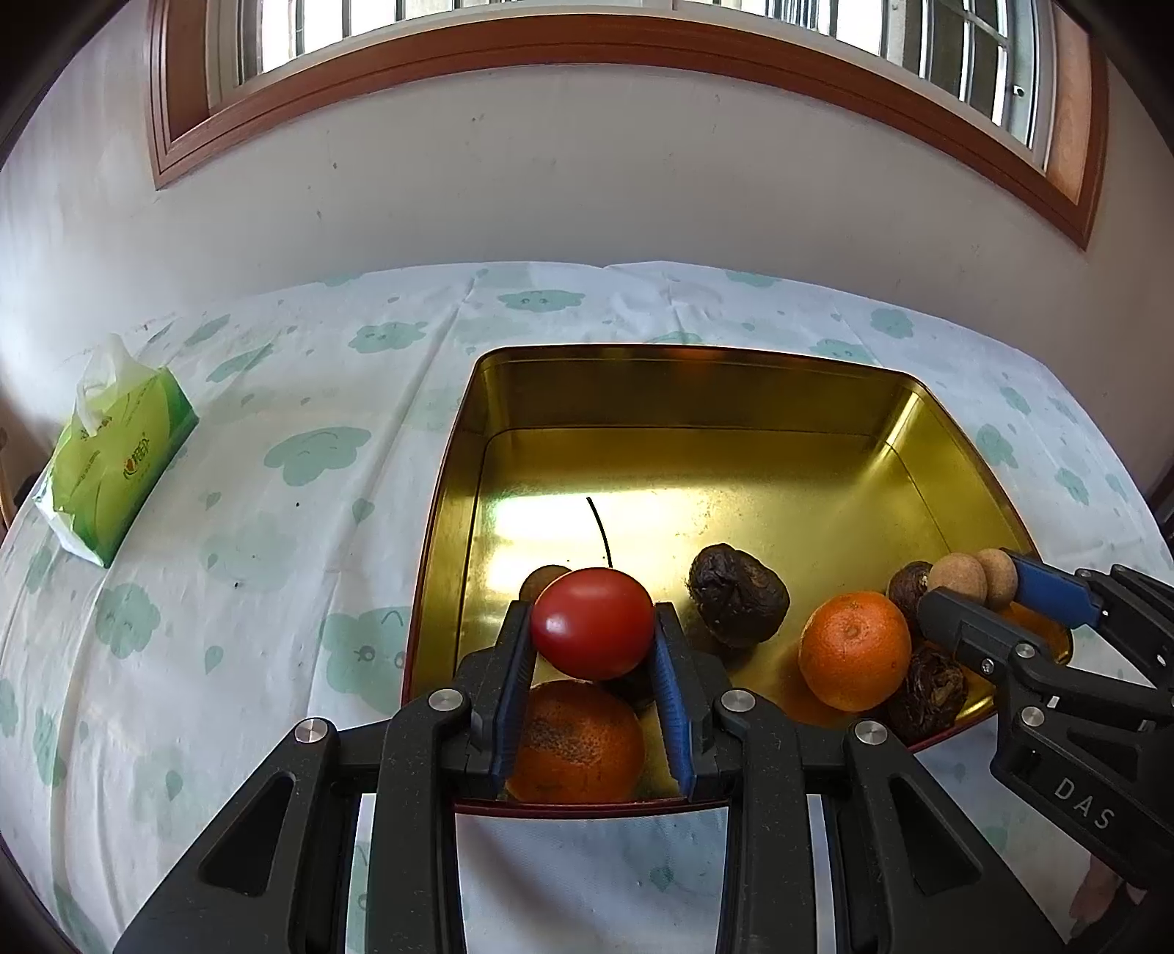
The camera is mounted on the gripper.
The glossy round red tomato seen at [593, 624] is the destination. Which way should the gold tin tray seen at [837, 472] be pushed: left or right?
=> Left
If you start at the glossy round red tomato seen at [593, 624] and move toward the gold tin tray seen at [837, 472] in the picture, do you go down or up?
=> Up
The gold tin tray seen at [837, 472] is fixed. To meet it, should the glossy round red tomato seen at [593, 624] go farther from the camera or closer to the camera? Reply with one of those two words.
=> Farther
Is the glossy round red tomato seen at [593, 624] too wide to fit between gripper fingers opened all the way to 0.044 m?
=> No
